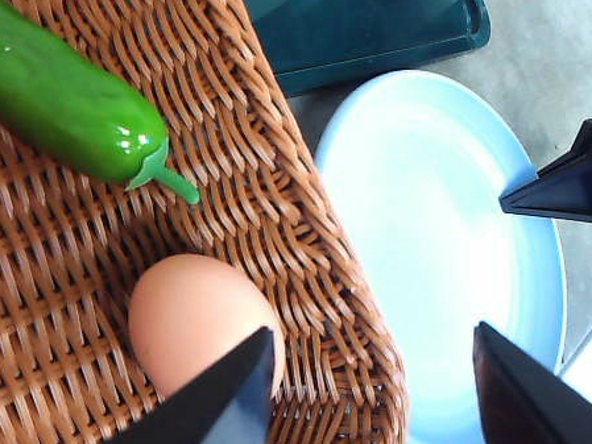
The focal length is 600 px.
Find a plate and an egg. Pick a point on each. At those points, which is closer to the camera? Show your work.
Plate: at (415, 157), depth ≈ 35.4 cm
Egg: at (194, 308), depth ≈ 19.4 cm
Depths: 19.4 < 35.4
Answer: egg
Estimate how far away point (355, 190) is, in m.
0.314
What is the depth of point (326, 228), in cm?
21.4
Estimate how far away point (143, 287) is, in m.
0.197
